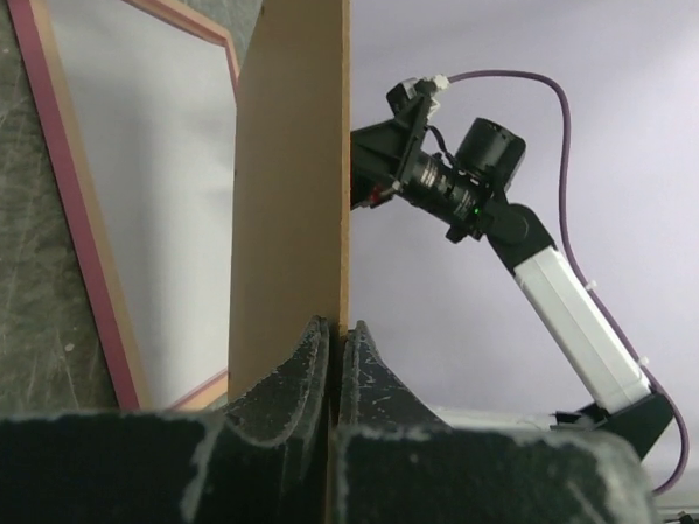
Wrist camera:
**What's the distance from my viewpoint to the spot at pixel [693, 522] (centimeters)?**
About 69.0 cm.

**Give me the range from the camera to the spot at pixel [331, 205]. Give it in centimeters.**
About 15.2 cm.

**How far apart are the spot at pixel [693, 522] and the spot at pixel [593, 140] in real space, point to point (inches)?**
About 22.8 in.

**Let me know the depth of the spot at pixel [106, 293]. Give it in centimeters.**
About 41.5 cm.

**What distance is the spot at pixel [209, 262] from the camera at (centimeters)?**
About 58.9 cm.

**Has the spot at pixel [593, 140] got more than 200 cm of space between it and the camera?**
No.

